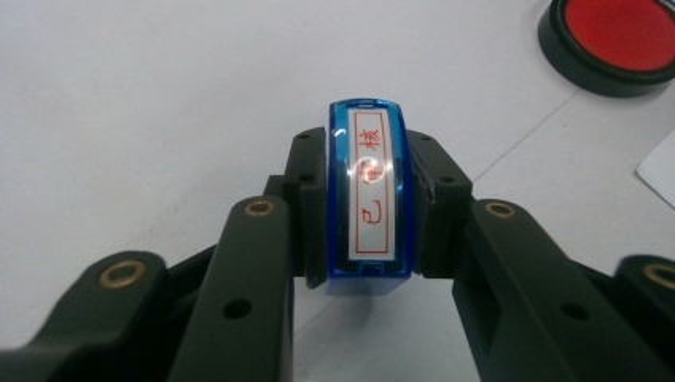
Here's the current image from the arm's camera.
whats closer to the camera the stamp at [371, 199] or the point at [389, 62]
the stamp at [371, 199]

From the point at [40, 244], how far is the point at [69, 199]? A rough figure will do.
2 centimeters

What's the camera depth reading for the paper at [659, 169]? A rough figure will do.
16 centimeters

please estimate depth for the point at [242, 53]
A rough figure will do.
17 centimeters

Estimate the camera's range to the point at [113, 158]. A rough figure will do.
15 centimeters

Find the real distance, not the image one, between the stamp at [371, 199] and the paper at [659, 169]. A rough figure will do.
15 centimeters

